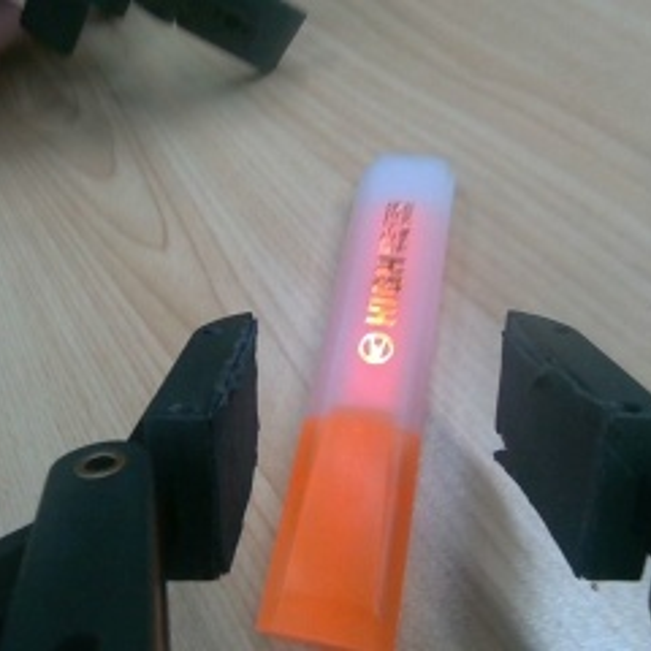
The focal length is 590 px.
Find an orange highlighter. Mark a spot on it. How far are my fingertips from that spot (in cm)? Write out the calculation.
Where the fingertips would meet: at (376, 359), depth ≈ 11.2 cm
Orange highlighter: at (332, 595), depth ≈ 9.9 cm
Forward = object depth − fingertip depth = 9.9 − 11.2 = -1.3 cm
Right of the fingertips ≈ -0.8 cm
Down from the fingertips ≈ 3.9 cm
Straight-line distance = √(forward² + right² + down²) = √((-1.3)² + (-0.8)² + 3.9²) = 4.2 cm
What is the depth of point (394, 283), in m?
0.134
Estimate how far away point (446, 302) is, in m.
0.147
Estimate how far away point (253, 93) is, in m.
0.207
